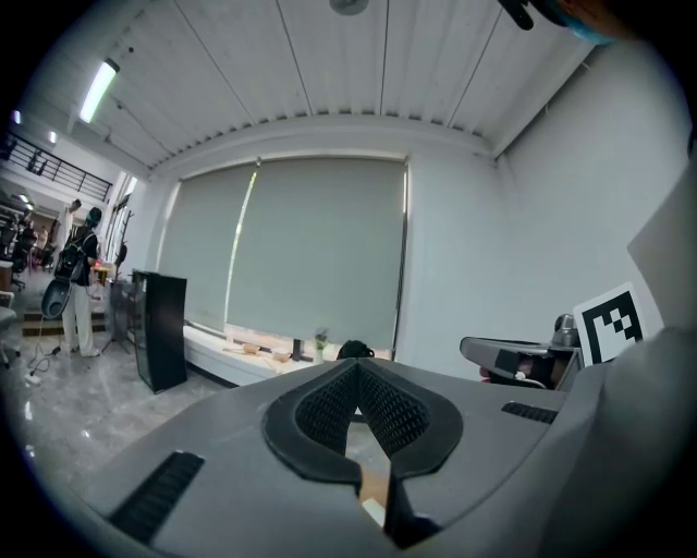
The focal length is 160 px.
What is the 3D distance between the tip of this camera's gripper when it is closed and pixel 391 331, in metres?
1.369

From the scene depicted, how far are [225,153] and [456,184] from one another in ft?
8.729

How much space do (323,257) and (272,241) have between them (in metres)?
0.554

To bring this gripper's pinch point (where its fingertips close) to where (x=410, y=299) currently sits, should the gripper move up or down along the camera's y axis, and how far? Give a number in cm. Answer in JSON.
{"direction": "down", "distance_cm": 10.6}

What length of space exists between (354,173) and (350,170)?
6.3 cm

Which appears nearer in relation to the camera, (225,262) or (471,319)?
(471,319)

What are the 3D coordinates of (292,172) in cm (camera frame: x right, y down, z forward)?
(-66.1, -114.1, 154.2)

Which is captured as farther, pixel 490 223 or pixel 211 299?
pixel 211 299

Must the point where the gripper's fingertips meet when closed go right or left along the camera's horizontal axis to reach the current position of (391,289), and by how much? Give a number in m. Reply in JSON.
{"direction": "right", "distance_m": 0.320}

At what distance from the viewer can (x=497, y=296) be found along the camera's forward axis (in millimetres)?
1153

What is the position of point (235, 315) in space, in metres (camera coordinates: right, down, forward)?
(-1.208, 0.384, 1.457)

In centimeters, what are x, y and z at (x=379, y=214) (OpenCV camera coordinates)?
(23.9, -59.2, 145.2)

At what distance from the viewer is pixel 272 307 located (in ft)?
4.726

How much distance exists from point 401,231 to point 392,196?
36.4 centimetres

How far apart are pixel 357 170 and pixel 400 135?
56.0 cm

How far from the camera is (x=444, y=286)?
1196 millimetres

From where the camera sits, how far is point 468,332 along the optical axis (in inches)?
45.17

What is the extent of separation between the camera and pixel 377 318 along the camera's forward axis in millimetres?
1387

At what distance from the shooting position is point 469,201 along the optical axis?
4.074 feet

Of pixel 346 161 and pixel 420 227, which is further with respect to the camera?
pixel 346 161

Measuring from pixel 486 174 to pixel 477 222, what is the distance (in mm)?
633

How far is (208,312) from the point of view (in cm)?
148.0

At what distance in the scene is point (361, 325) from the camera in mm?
1389

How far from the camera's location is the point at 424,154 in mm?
1309

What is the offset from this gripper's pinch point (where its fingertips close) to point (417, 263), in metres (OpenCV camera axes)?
(0.488, -0.169, 1.116)
